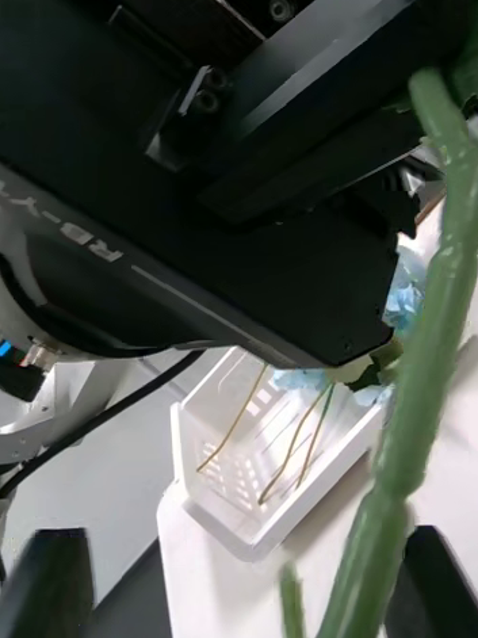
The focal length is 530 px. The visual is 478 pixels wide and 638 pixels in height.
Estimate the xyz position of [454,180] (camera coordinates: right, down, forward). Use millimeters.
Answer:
(28, -18, 69)

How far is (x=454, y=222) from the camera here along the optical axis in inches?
2.71

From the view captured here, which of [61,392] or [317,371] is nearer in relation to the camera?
[61,392]

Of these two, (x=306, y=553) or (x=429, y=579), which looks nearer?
(x=429, y=579)

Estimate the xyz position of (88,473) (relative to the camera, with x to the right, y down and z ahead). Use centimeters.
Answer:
(-68.9, 70.4, 246.7)

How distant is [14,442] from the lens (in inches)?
11.13

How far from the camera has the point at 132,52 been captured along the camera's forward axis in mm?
111

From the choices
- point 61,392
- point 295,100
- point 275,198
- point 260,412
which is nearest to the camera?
point 295,100

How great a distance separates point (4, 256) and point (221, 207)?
0.255 feet

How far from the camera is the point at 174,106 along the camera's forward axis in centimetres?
10.9

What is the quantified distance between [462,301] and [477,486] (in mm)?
429

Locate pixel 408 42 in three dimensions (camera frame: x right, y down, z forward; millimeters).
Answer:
(22, -35, 66)

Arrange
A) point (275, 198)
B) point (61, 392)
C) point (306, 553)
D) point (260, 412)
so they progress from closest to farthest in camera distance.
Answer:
1. point (275, 198)
2. point (61, 392)
3. point (306, 553)
4. point (260, 412)

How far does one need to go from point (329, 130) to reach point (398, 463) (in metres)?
0.05

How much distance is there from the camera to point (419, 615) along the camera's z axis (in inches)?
3.83

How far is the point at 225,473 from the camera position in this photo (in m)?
0.69

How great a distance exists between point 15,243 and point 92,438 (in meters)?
2.44

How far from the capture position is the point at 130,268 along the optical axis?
0.12m

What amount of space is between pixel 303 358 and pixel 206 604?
58.6 centimetres

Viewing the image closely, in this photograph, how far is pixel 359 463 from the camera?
0.57 metres

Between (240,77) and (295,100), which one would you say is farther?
(240,77)

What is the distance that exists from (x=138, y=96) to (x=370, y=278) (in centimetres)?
7.2

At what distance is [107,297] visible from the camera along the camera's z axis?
0.454 feet
